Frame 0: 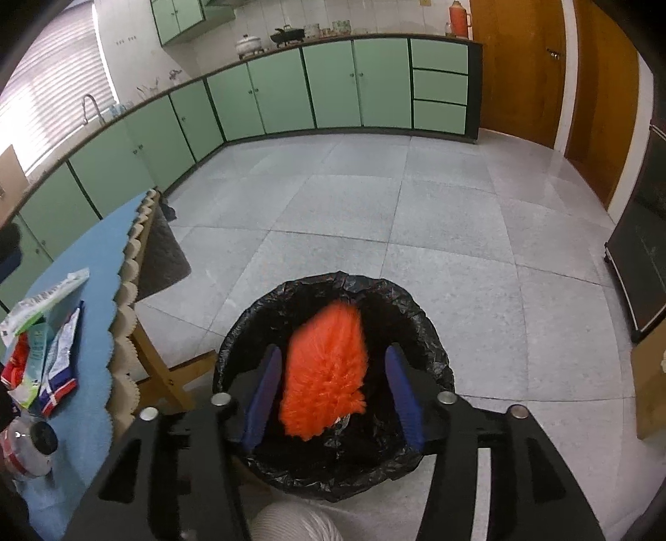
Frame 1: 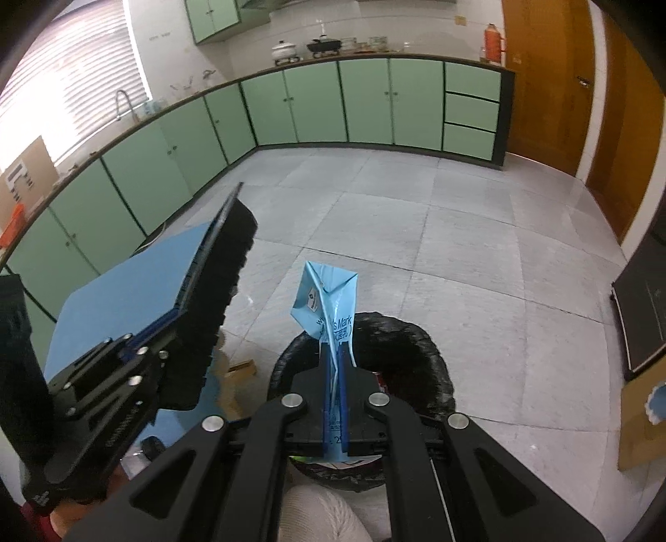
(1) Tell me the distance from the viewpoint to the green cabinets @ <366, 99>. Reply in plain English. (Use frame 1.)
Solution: In camera coordinates, the green cabinets @ <366, 99> have a depth of 145.7 centimetres.
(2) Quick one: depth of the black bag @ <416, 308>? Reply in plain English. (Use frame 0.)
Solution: The black bag @ <416, 308> appears at a camera distance of 37.3 centimetres.
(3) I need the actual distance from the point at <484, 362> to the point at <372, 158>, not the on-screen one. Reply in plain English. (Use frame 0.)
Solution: The 3D distance between the point at <484, 362> and the point at <372, 158> comes to 121.1 centimetres.
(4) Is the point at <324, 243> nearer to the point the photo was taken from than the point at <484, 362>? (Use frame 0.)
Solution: no
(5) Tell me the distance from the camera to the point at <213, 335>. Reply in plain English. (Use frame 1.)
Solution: The distance between the lens and the point at <213, 335> is 15.8 centimetres.
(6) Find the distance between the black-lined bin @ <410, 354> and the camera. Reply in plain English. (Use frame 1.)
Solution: The camera depth at the black-lined bin @ <410, 354> is 48.9 centimetres.
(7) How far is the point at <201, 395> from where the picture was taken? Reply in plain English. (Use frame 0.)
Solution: From the lens, the point at <201, 395> is about 59.8 centimetres away.
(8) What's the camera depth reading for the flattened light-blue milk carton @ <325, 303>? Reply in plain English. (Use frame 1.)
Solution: Measured from the camera, the flattened light-blue milk carton @ <325, 303> is 13.5 centimetres away.
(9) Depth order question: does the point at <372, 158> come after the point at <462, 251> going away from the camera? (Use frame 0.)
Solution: yes
